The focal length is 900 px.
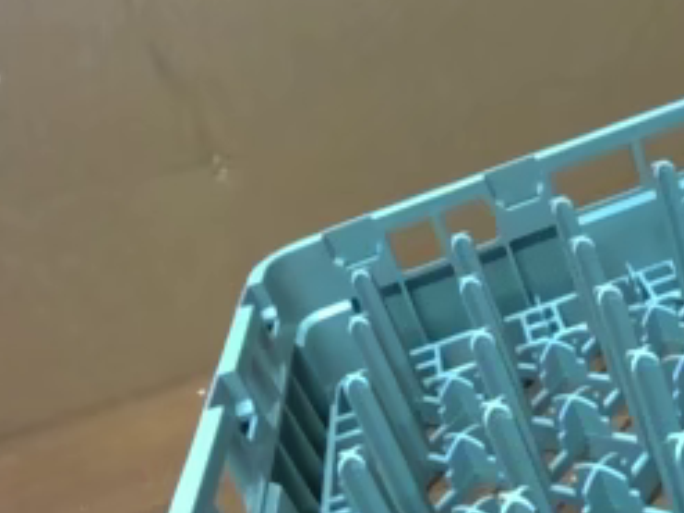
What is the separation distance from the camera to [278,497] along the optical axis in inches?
14.97

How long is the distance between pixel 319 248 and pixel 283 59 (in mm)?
150

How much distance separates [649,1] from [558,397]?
10.83 inches

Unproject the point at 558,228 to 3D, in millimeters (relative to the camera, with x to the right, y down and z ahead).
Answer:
(116, -15, 472)

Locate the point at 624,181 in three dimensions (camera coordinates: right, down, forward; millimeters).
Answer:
(179, -48, 552)

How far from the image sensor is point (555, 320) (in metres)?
0.492

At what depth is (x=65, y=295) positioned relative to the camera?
66.7cm

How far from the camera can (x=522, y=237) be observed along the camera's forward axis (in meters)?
0.494

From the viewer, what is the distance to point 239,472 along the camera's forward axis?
36.6 cm

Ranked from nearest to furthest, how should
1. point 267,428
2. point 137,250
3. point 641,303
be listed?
point 267,428 < point 641,303 < point 137,250

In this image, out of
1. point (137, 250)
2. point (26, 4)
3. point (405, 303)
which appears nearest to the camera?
point (405, 303)

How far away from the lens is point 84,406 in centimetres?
70.2

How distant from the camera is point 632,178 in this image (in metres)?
0.551

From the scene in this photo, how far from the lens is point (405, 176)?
61.0 cm

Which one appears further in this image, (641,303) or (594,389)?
(641,303)

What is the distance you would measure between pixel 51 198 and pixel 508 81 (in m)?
0.314

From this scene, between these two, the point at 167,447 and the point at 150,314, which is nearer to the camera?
the point at 167,447

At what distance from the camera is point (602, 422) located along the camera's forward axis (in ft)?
1.310

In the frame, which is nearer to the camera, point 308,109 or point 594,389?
point 594,389

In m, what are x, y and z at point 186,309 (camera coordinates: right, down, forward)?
(-0.107, 0.038, 0.663)

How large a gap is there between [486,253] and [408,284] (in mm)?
47

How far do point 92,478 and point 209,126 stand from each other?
0.238 meters

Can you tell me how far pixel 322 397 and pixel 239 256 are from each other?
0.586 feet
